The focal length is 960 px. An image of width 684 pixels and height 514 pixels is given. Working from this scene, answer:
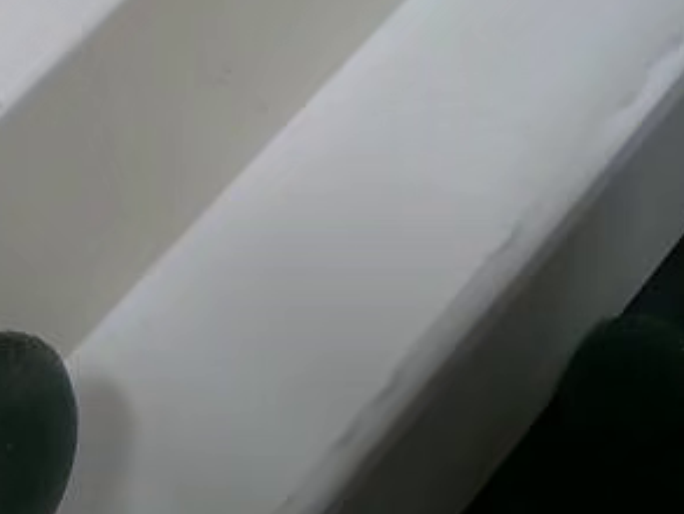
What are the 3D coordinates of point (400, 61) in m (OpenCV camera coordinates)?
(0.007, -0.026, 0.131)

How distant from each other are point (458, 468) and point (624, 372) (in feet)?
0.06

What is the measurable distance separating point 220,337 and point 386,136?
0.03 metres

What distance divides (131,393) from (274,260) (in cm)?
2.4

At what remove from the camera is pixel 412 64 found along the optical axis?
0.429 ft

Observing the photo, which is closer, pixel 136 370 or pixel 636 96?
pixel 636 96

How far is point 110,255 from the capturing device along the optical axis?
121 millimetres

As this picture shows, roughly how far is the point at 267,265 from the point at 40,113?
0.118ft

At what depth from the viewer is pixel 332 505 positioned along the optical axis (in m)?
0.07

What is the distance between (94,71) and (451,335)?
7.0 cm

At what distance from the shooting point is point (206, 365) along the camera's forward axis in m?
0.11

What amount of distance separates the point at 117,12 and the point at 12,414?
68 mm

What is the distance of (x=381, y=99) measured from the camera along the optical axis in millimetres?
129

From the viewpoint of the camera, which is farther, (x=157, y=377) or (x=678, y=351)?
(x=157, y=377)

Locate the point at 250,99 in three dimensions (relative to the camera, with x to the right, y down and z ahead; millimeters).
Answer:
(-13, -21, 129)

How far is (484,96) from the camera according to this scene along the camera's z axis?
125 millimetres

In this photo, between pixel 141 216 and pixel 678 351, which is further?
pixel 141 216

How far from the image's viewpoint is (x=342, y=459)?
0.07 metres

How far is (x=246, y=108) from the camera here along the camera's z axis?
12.9cm

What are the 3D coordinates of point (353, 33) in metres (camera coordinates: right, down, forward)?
(0.001, -0.031, 0.137)

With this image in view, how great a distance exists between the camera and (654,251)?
0.339 ft
